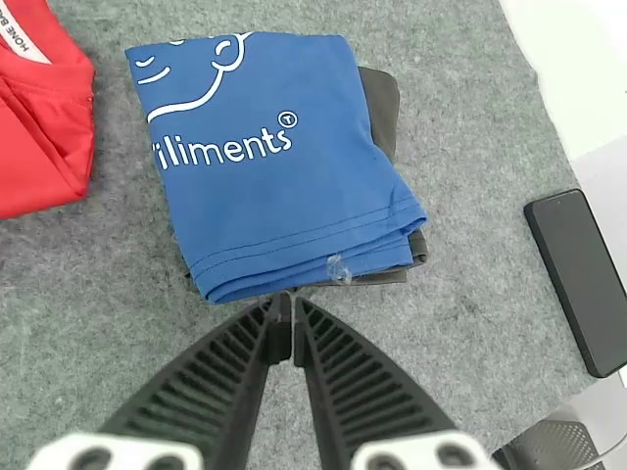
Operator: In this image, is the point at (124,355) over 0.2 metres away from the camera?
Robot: Yes.
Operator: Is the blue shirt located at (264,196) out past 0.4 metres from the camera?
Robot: No.
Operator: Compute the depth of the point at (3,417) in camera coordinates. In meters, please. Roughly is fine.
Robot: 0.21
